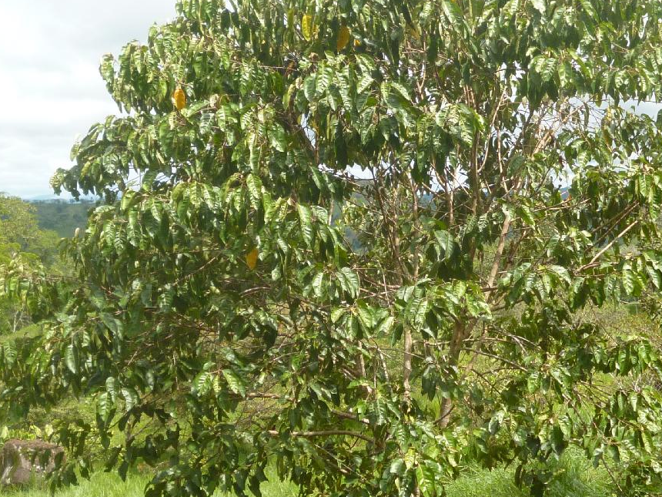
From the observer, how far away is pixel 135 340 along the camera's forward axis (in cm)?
379

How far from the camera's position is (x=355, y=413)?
3863 millimetres

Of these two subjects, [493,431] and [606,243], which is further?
[606,243]

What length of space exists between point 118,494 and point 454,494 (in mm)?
5767

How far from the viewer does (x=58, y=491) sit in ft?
42.8

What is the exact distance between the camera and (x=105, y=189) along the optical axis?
13.0 feet

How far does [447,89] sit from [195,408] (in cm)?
220

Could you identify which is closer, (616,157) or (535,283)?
(535,283)

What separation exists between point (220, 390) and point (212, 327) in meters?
0.47

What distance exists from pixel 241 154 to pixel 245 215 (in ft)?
0.97

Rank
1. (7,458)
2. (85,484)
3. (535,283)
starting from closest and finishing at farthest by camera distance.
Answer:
(535,283)
(85,484)
(7,458)

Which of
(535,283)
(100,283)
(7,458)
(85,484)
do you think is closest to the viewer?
(535,283)

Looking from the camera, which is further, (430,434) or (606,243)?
(606,243)

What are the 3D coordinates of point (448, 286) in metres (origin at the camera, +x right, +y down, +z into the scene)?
(0.53, 0.17, 3.29)

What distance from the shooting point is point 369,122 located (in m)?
3.52

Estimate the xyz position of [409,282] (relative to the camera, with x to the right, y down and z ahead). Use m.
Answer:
(0.45, 0.19, 4.25)

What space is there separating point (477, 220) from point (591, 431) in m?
1.26

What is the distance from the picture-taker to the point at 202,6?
416cm

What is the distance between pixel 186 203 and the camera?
3203 millimetres

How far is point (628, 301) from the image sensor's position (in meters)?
4.50

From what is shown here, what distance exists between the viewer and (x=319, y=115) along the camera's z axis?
147 inches

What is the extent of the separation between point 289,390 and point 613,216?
2.00 meters

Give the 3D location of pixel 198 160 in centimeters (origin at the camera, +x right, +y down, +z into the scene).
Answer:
(-61, -41, 360)
